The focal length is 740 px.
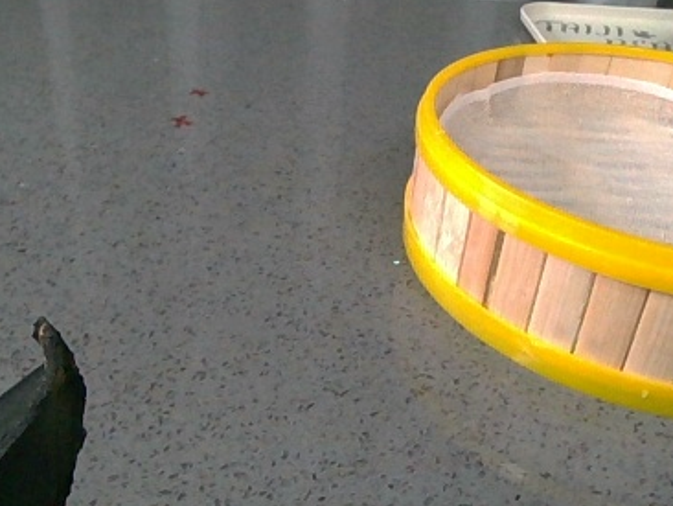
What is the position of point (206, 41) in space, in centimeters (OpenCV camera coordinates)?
(-10.7, -17.5, 59.7)

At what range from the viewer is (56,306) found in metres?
0.303

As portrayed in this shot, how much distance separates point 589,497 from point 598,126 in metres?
0.236

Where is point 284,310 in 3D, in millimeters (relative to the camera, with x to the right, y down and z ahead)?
(-22, 24, 309)

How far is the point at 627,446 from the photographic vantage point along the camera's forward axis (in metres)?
0.261

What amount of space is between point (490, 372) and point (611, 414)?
4.6cm

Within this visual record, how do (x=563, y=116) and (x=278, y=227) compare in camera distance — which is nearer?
(x=278, y=227)

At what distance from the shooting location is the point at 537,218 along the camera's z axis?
0.261 metres

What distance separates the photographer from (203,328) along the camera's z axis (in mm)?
297

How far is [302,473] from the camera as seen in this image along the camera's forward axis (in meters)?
0.241

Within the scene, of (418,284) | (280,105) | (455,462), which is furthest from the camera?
(280,105)

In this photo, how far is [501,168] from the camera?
365 mm

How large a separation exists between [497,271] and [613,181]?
118 mm

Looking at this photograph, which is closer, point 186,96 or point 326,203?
point 326,203

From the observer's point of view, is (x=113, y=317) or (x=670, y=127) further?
(x=670, y=127)

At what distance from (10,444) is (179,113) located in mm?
413

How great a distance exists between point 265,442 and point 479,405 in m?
0.079

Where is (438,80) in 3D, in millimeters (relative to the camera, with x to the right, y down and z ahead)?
(51, -86, 363)

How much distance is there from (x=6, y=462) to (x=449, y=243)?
242 mm

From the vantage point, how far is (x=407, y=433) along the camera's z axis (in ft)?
0.847

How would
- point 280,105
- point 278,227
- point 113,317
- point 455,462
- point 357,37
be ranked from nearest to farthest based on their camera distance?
point 455,462 → point 113,317 → point 278,227 → point 280,105 → point 357,37

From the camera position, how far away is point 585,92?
1.383 feet

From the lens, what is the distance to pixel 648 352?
0.263 metres
